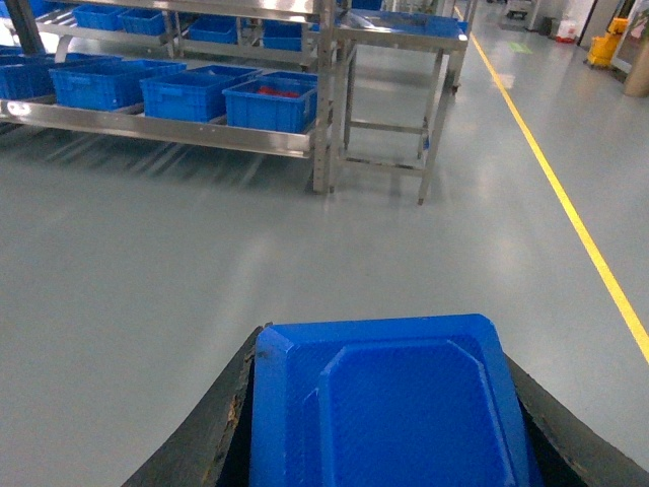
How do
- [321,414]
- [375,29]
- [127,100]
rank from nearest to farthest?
[321,414] < [375,29] < [127,100]

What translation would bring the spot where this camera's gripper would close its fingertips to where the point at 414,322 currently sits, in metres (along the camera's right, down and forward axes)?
(0.005, -0.011, -0.029)

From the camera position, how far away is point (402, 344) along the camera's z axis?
0.224ft

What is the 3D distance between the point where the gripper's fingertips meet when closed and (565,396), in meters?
1.414

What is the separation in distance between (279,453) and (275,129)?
6.184 ft

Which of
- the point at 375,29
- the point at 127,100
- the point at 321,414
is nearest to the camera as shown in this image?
the point at 321,414

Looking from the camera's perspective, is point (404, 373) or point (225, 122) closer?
point (404, 373)

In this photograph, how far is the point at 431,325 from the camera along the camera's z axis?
0.235ft

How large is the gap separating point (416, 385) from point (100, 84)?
7.489 feet

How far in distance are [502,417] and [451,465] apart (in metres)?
0.011

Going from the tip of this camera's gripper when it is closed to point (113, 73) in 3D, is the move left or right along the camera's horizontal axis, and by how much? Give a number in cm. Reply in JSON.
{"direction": "left", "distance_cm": 117.3}

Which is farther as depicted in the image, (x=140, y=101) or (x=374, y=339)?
(x=140, y=101)

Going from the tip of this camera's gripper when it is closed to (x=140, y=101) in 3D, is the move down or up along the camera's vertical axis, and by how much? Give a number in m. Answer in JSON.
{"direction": "up", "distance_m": 0.793}

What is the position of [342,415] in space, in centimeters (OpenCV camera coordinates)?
(0.1, 2.5, 6.3)

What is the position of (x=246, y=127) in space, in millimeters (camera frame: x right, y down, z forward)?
(-395, -576, 1858)

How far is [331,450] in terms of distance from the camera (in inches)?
2.43

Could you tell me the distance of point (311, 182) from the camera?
224.8 centimetres

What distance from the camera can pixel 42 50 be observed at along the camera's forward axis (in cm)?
253.1

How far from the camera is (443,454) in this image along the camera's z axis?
66 millimetres

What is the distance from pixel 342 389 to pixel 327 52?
1.851 metres

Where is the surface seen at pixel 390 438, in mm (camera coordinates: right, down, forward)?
(9, 29, 63)

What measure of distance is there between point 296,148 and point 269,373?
1.859m

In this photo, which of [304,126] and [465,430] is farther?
[304,126]

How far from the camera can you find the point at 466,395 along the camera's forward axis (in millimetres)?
73

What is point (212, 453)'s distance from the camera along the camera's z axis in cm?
6.6

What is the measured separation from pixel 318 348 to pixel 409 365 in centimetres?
1.5

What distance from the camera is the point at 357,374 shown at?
66 millimetres
